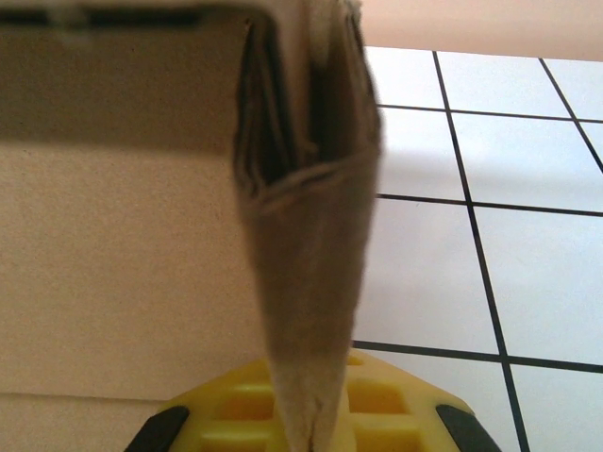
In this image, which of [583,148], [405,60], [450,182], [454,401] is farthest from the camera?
[405,60]

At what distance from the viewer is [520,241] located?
22.0 cm

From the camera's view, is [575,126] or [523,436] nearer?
[523,436]

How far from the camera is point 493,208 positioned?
0.236 meters

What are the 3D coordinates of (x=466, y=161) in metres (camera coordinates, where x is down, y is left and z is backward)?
(-0.045, -0.117, -0.262)

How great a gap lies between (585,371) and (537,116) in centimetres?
20.6

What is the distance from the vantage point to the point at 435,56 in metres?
0.353

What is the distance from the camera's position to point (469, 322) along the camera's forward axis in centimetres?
18.8

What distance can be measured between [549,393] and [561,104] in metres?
0.248

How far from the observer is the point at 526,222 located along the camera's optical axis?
0.752ft

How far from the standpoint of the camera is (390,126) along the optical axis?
28.6 centimetres

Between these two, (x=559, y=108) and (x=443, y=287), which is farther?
(x=559, y=108)

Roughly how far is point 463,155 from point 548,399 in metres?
0.164

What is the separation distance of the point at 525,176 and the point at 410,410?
244 millimetres

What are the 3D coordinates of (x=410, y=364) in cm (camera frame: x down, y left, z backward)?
(6.6, -5.1, -17.5)

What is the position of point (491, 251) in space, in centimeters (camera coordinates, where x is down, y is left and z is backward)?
(1.5, -11.0, -21.5)

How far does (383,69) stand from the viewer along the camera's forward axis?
33.6cm

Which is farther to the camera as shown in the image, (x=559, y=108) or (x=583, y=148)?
(x=559, y=108)

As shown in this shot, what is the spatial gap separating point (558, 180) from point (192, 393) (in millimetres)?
275

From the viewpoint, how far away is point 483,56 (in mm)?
354

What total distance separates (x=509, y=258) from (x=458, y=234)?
0.030 metres

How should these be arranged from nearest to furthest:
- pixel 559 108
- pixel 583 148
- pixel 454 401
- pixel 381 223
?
pixel 454 401, pixel 381 223, pixel 583 148, pixel 559 108

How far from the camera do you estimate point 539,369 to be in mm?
174
